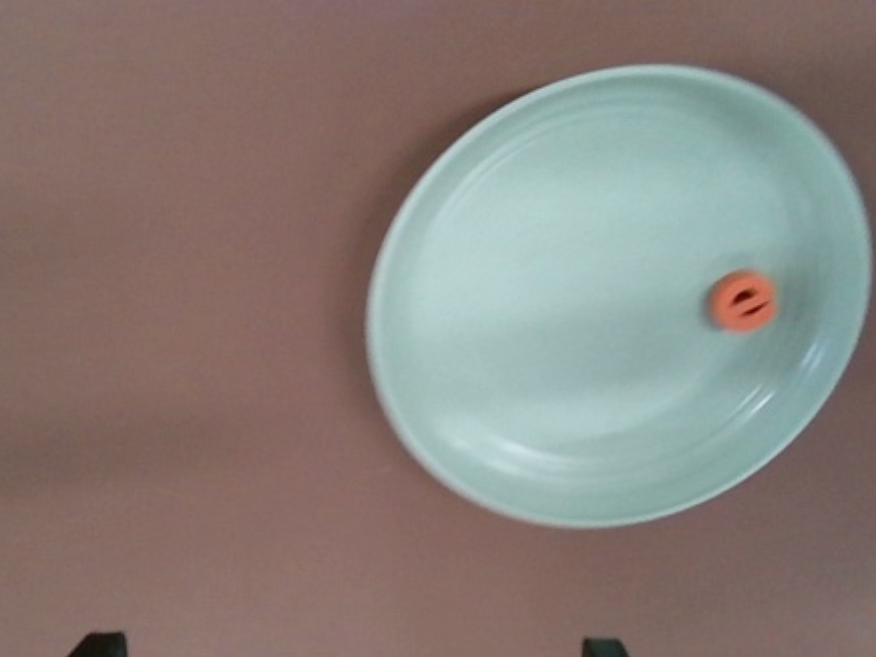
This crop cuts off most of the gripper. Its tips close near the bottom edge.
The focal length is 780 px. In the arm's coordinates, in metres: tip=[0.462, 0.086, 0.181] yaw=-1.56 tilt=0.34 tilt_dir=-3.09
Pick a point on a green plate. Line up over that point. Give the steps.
Green plate: at (569, 350)
Going straight down, the gripper lands at: (373, 344)
Offset right in the image ≈ 0.083 m
Offset up in the image ≈ -0.014 m
Image right, in the arm's axes = (cos(yaw), sin(yaw)) = (cos(-1.56), sin(-1.56)) = (0.011, -1.000)
Image up, in the arm's axes = (-sin(yaw), cos(yaw)) = (1.000, 0.011)
Move = offset right × image right + offset up × image up = 0.083 × (0.011, -1.000) + (-0.014) × (1.000, 0.011) = (-0.013, -0.083) m
New position = tip + move = (0.462, 0.086) + (-0.013, -0.083) = (0.449, 0.003) m
Length of the move = √((-0.013)² + (-0.083)²) = 0.084 m
Already lined up (within 0.02 m)? 0.084 ≥ 0.02, so no
